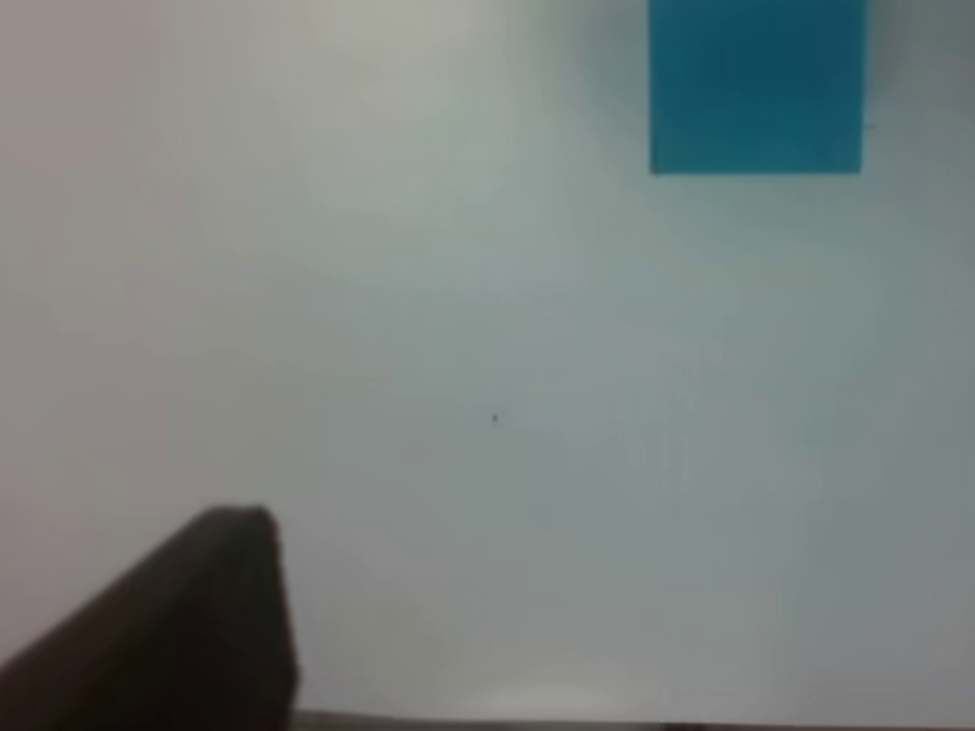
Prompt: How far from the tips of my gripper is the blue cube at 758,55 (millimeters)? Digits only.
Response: 128

